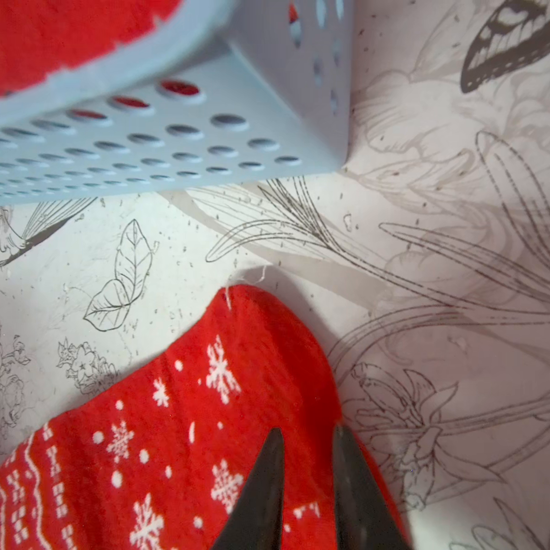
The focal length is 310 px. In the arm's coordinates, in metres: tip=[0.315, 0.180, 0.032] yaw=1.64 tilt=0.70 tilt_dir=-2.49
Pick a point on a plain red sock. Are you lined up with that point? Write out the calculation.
Plain red sock: pixel (41, 38)
Going straight down, the gripper lands at: (323, 432)
Offset right in the picture ~ -0.118 m
Offset up in the picture ~ 0.148 m
Picture right, in the arm's axes = (cos(yaw), sin(yaw)) = (cos(1.64), sin(1.64)) = (-0.069, 0.998)
Picture up, in the arm's axes = (-sin(yaw), cos(yaw)) = (-0.998, -0.069)
Move = offset right * picture right + offset up * picture up = -0.118 * (-0.069, 0.998) + 0.148 * (-0.998, -0.069) = (-0.140, -0.128) m
New position = tip + move = (0.315, 0.180) + (-0.140, -0.128) = (0.175, 0.052) m
Length of the move = sqrt((-0.140)**2 + (-0.128)**2) = 0.190 m
Lined up (within 0.02 m)? 0.190 >= 0.02, so no
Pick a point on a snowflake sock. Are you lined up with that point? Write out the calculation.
Snowflake sock: pixel (184, 429)
Going straight down, the gripper lands at: (323, 432)
Offset right in the picture ~ -0.065 m
Offset up in the picture ~ -0.010 m
Picture right, in the arm's axes = (cos(yaw), sin(yaw)) = (cos(1.64), sin(1.64)) = (-0.069, 0.998)
Picture up, in the arm's axes = (-sin(yaw), cos(yaw)) = (-0.998, -0.069)
Move = offset right * picture right + offset up * picture up = -0.065 * (-0.069, 0.998) + (-0.010) * (-0.998, -0.069) = (0.014, -0.064) m
New position = tip + move = (0.315, 0.180) + (0.014, -0.064) = (0.329, 0.116) m
Length of the move = sqrt(0.014**2 + (-0.064)**2) = 0.066 m
Lined up (within 0.02 m)? 0.066 >= 0.02, so no
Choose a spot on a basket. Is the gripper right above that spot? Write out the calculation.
Basket: pixel (161, 143)
Going straight down, the gripper lands at: (323, 432)
Offset right in the picture ~ -0.035 m
Offset up in the picture ~ 0.085 m
Picture right, in the arm's axes = (cos(yaw), sin(yaw)) = (cos(1.64), sin(1.64)) = (-0.069, 0.998)
Picture up, in the arm's axes = (-sin(yaw), cos(yaw)) = (-0.998, -0.069)
Move = offset right * picture right + offset up * picture up = -0.035 * (-0.069, 0.998) + 0.085 * (-0.998, -0.069) = (-0.082, -0.041) m
New position = tip + move = (0.315, 0.180) + (-0.082, -0.041) = (0.233, 0.139) m
Length of the move = sqrt((-0.082)**2 + (-0.041)**2) = 0.092 m
Lined up (within 0.02 m)? 0.092 >= 0.02, so no
